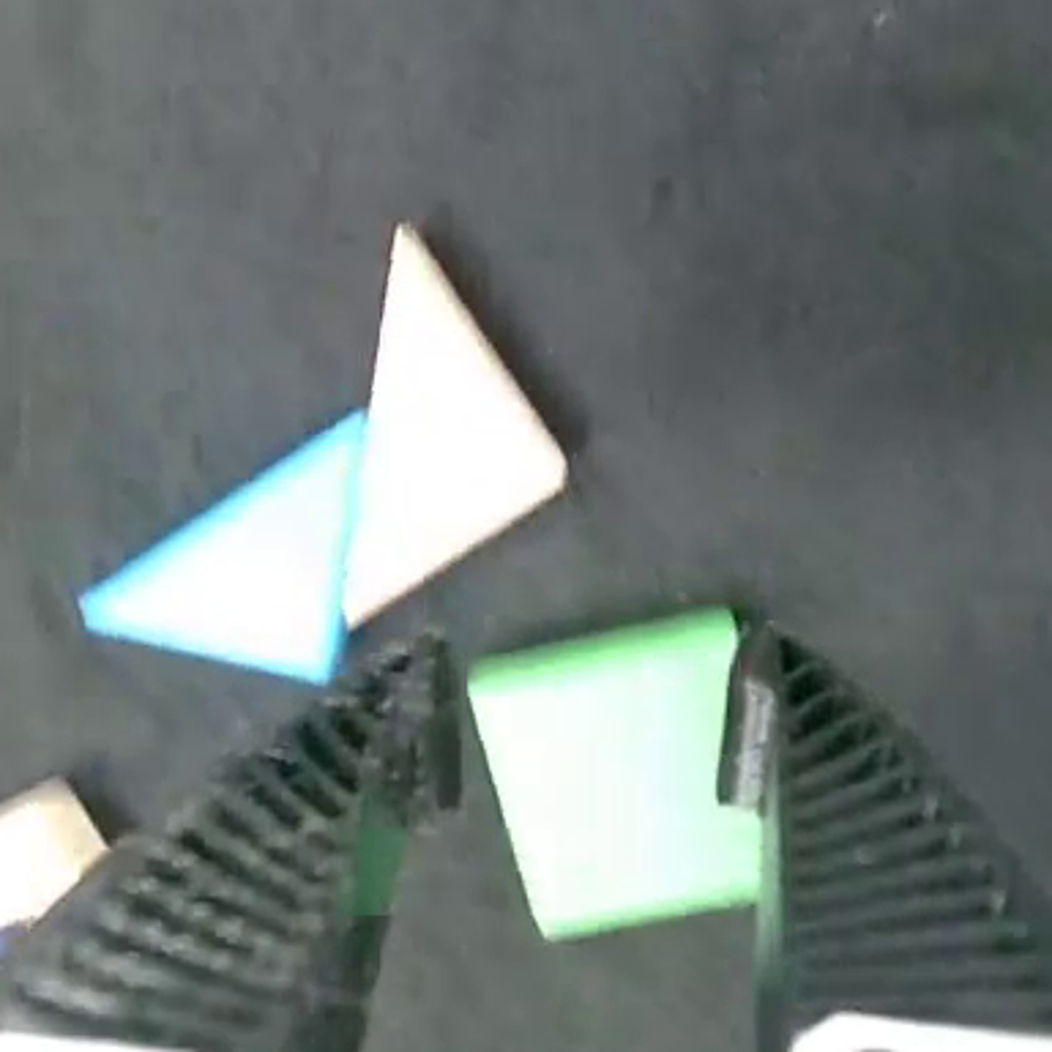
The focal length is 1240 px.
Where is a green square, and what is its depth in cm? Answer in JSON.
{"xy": [624, 804], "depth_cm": 15.9}
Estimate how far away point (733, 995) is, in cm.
17.6
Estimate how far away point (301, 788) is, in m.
0.106
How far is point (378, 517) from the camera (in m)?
0.155
